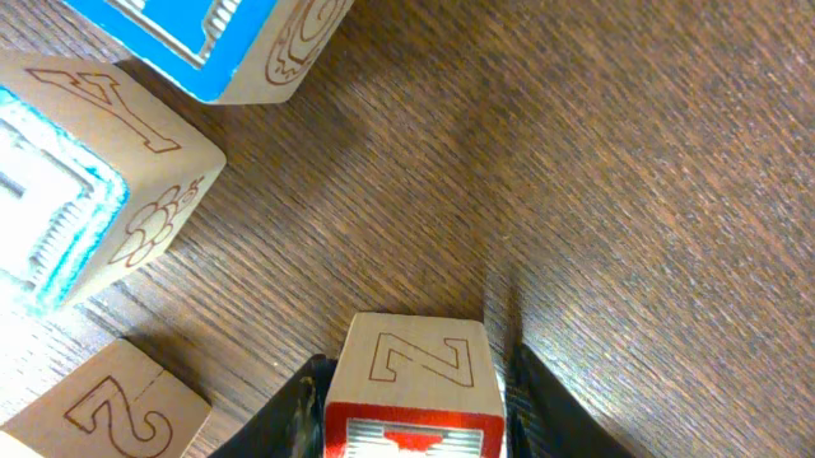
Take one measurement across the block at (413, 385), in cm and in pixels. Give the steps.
Real span ≈ 2.9 cm
Opposite edges: (331, 385), (497, 385)
Span in pixels = 497 − 331 = 166 px
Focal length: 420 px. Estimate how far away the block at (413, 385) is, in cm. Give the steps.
Depth = focal length × real span ÷ span in pixels = 420 × 2.9 ÷ 166 = 7.3 cm
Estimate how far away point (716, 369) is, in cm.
9.5
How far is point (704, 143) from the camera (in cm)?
8.1
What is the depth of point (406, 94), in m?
0.08
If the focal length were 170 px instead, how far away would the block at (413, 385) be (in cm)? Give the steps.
Depth = focal length × real span ÷ span in pixels = 170 × 2.9 ÷ 166 = 3.0 cm
